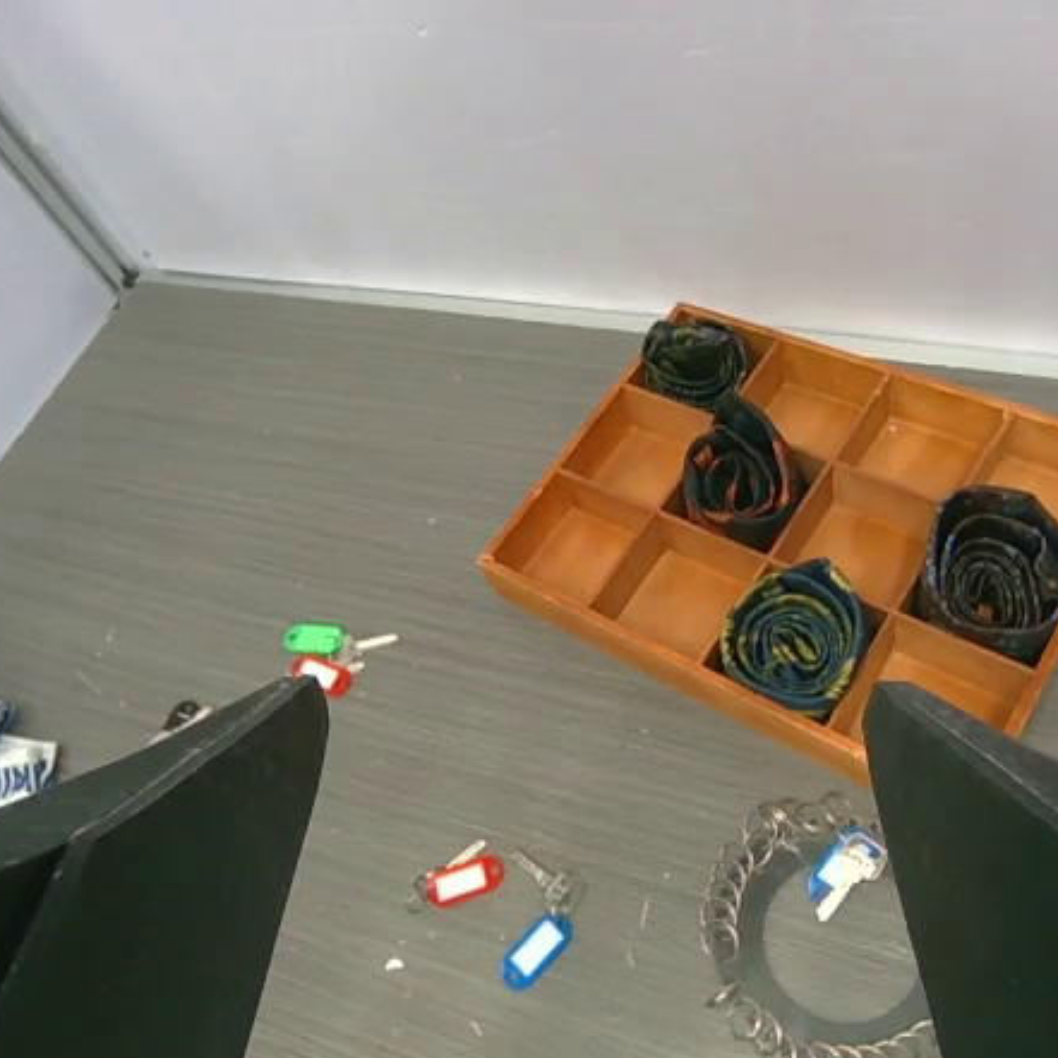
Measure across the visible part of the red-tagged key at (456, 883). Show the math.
Actual span ≈ 5.0 cm
Endpoints: (424, 894), (502, 869)
Span in pixels = √((502 − 424)² + (894 − 869)²) = 82 px
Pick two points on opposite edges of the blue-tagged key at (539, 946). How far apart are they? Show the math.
Actual span ≈ 4.9 cm
Endpoints: (507, 984), (565, 918)
Span in pixels = √((565 − 507)² + (984 − 918)²) = 88 px
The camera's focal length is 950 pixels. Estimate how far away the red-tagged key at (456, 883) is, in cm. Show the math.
Depth = focal length × actual span ÷ span in pixels = 950 × 5.0 ÷ 82 = 57.9 cm
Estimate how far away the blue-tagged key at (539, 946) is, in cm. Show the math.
Depth = focal length × actual span ÷ span in pixels = 950 × 4.9 ÷ 88 = 52.9 cm
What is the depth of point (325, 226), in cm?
85.0
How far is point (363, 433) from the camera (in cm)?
79.2
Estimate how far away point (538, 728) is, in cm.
61.7
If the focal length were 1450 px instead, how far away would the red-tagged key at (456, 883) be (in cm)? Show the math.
Depth = focal length × actual span ÷ span in pixels = 1450 × 5.0 ÷ 82 = 88.4 cm
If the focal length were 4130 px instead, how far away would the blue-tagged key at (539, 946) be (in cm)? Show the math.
Depth = focal length × actual span ÷ span in pixels = 4130 × 4.9 ÷ 88 = 230.0 cm
